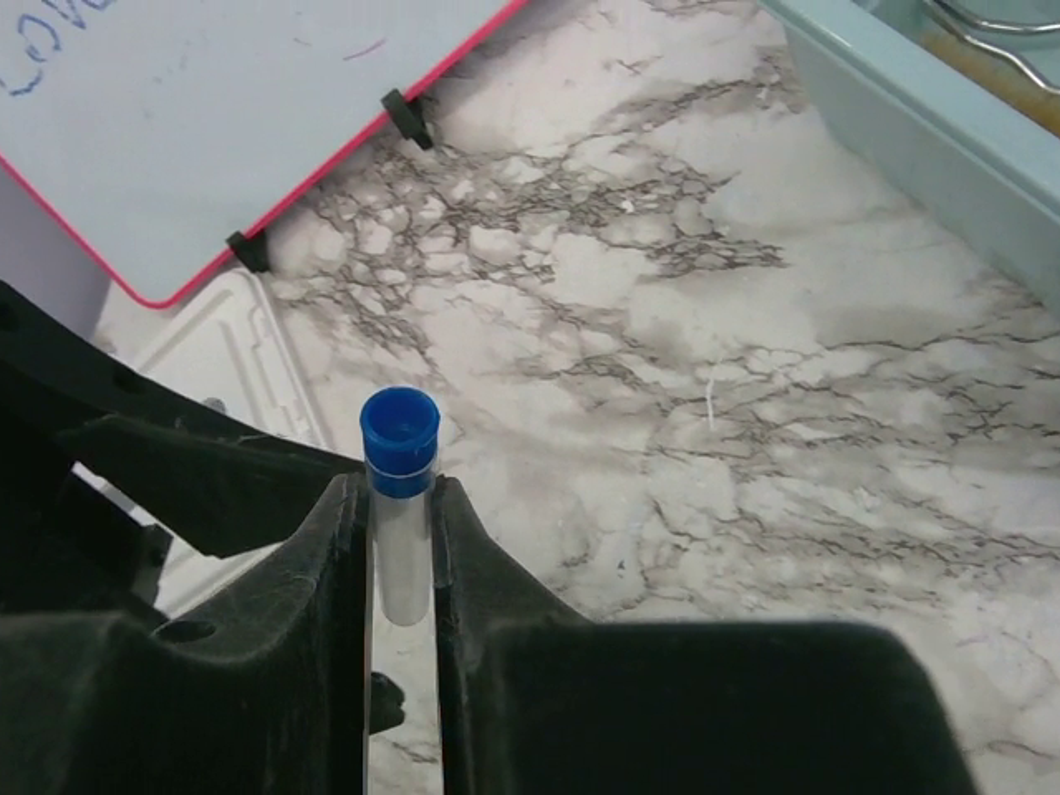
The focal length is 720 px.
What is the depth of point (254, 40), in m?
0.459
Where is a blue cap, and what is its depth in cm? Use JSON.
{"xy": [398, 418], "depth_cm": 12.2}
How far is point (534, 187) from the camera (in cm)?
43.5
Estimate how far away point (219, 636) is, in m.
0.070
